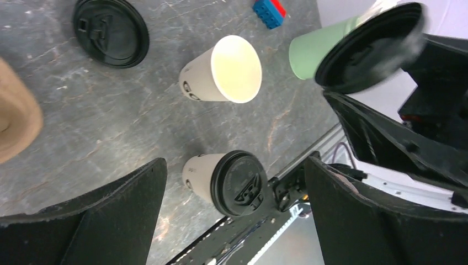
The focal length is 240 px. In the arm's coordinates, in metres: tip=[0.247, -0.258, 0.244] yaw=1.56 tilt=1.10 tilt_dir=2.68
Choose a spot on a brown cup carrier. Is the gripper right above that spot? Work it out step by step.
Brown cup carrier: at (21, 121)
Where the gripper would land: (124, 153)
Offset right in the picture: about -0.105 m
Offset up in the picture: about 0.032 m
Picture right, in the arm's axes = (cos(yaw), sin(yaw)) = (cos(1.56), sin(1.56)) = (0.011, 1.000)
Picture up, in the arm's axes = (-sin(yaw), cos(yaw)) = (-1.000, 0.011)
Move = offset right * picture right + offset up * picture up = -0.105 * (0.011, 1.000) + 0.032 * (-1.000, 0.011) = (-0.033, -0.105) m
Goal = tip + move = (0.247, -0.258) + (-0.033, -0.105) = (0.214, -0.363) m
Length of the move = sqrt((-0.033)^2 + (-0.105)^2) = 0.110 m
Lined up (within 0.02 m)? 0.110 >= 0.02, so no
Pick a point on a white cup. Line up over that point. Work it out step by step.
White cup: at (219, 77)
Where the gripper would land: (124, 153)
Offset right in the picture: about 0.079 m
Offset up in the picture: about 0.095 m
Picture right, in the arm's axes = (cos(yaw), sin(yaw)) = (cos(1.56), sin(1.56)) = (0.011, 1.000)
Picture up, in the arm's axes = (-sin(yaw), cos(yaw)) = (-1.000, 0.011)
Move = offset right * picture right + offset up * picture up = 0.079 * (0.011, 1.000) + 0.095 * (-1.000, 0.011) = (-0.094, 0.080) m
Goal = tip + move = (0.247, -0.258) + (-0.094, 0.080) = (0.153, -0.178) m
Length of the move = sqrt((-0.094)^2 + 0.080^2) = 0.123 m
Lined up already (within 0.02 m)? 0.123 >= 0.02, so no
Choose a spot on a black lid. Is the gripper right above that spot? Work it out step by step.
Black lid: at (109, 26)
Where the gripper would land: (124, 153)
Offset right in the picture: about -0.027 m
Offset up in the picture: about 0.165 m
Picture right, in the arm's axes = (cos(yaw), sin(yaw)) = (cos(1.56), sin(1.56)) = (0.011, 1.000)
Picture up, in the arm's axes = (-sin(yaw), cos(yaw)) = (-1.000, 0.011)
Move = offset right * picture right + offset up * picture up = -0.027 * (0.011, 1.000) + 0.165 * (-1.000, 0.011) = (-0.165, -0.025) m
Goal = tip + move = (0.247, -0.258) + (-0.165, -0.025) = (0.082, -0.283) m
Length of the move = sqrt((-0.165)^2 + (-0.025)^2) = 0.167 m
Lined up (within 0.02 m)? 0.167 >= 0.02, so no
